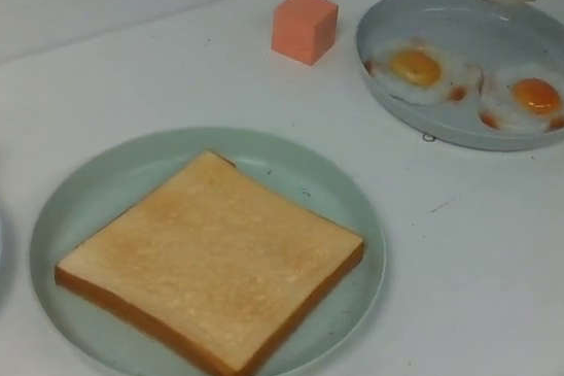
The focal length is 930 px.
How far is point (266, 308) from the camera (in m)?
0.472
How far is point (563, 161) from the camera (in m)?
0.637
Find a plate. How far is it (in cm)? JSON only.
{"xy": [125, 171], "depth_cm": 55.4}
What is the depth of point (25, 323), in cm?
46.8
